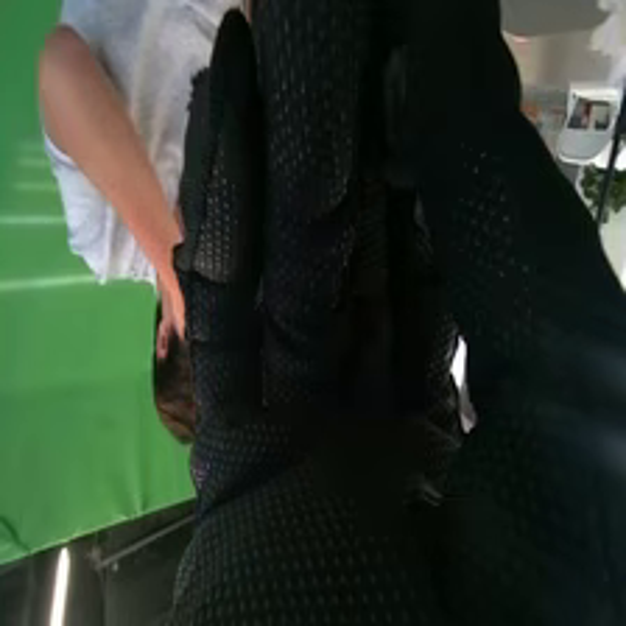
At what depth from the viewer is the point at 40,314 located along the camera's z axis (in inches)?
34.89

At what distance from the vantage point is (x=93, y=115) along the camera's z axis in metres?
0.45

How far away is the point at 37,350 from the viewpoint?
35.34 inches
